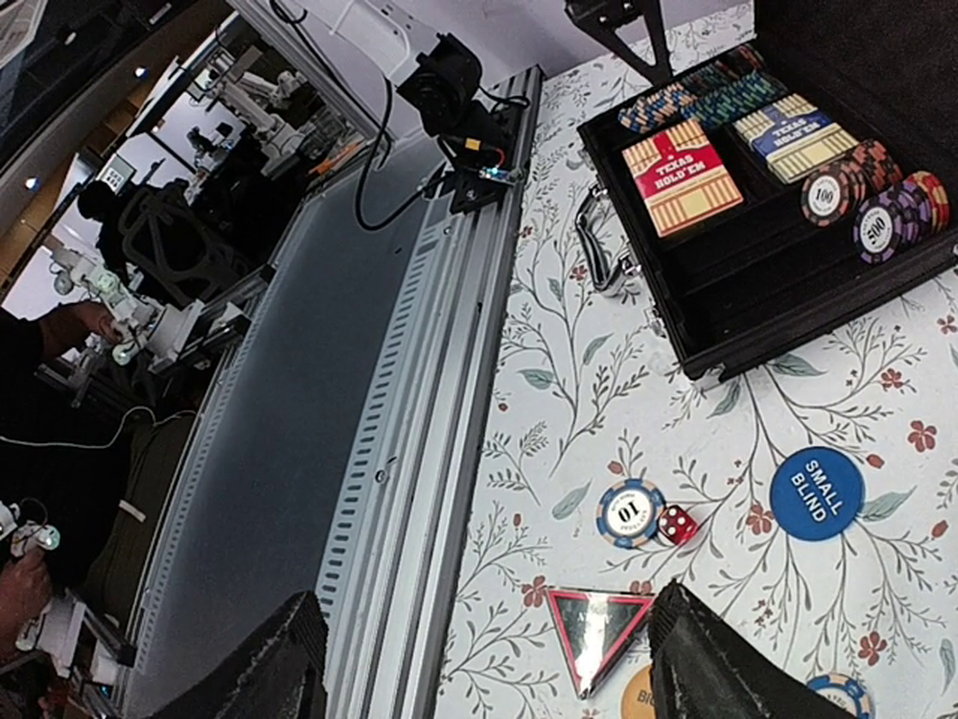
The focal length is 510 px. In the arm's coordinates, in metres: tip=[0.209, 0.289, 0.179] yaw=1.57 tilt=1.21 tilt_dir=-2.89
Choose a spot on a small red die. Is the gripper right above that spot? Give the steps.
Small red die: pixel (677, 525)
Spot straight below the gripper: (686, 652)
Error right in the picture ≈ 0.007 m
Error up in the picture ≈ 0.067 m
Picture right, in the arm's axes = (cos(yaw), sin(yaw)) = (cos(1.57), sin(1.57)) = (0.001, 1.000)
Picture up, in the arm's axes = (-sin(yaw), cos(yaw)) = (-1.000, 0.001)
Move = error right × picture right + error up × picture up = 0.007 × (0.001, 1.000) + 0.067 × (-1.000, 0.001) = (-0.067, 0.007) m
Goal = tip + move = (0.209, 0.289) + (-0.067, 0.007) = (0.142, 0.296) m
Length of the move = √((-0.067)² + 0.007²) = 0.067 m
Lined up (within 0.02 m)? 0.067 ≥ 0.02, so no
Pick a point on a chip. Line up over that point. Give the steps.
Chip: pixel (630, 508)
Spot straight below the gripper: (686, 652)
Error right in the picture ≈ -0.017 m
Error up in the picture ≈ 0.084 m
Picture right, in the arm's axes = (cos(yaw), sin(yaw)) = (cos(1.57), sin(1.57)) = (0.001, 1.000)
Picture up, in the arm's axes = (-sin(yaw), cos(yaw)) = (-1.000, 0.001)
Move = error right × picture right + error up × picture up = -0.017 × (0.001, 1.000) + 0.084 × (-1.000, 0.001) = (-0.084, -0.017) m
Goal = tip + move = (0.209, 0.289) + (-0.084, -0.017) = (0.125, 0.272) m
Length of the move = √((-0.084)² + (-0.017)²) = 0.086 m
Lined up before the move (within 0.02 m)? 0.086 ≥ 0.02, so no
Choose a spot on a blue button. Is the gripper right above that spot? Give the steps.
Blue button: pixel (816, 486)
Spot straight below the gripper: (686, 652)
Error right in the picture ≈ 0.082 m
Error up in the picture ≈ 0.062 m
Picture right, in the arm's axes = (cos(yaw), sin(yaw)) = (cos(1.57), sin(1.57)) = (0.001, 1.000)
Picture up, in the arm's axes = (-sin(yaw), cos(yaw)) = (-1.000, 0.001)
Move = error right × picture right + error up × picture up = 0.082 × (0.001, 1.000) + 0.062 × (-1.000, 0.001) = (-0.062, 0.082) m
Goal = tip + move = (0.209, 0.289) + (-0.062, 0.082) = (0.147, 0.371) m
Length of the move = √((-0.062)² + 0.082²) = 0.103 m
Lined up (within 0.02 m)? 0.103 ≥ 0.02, so no
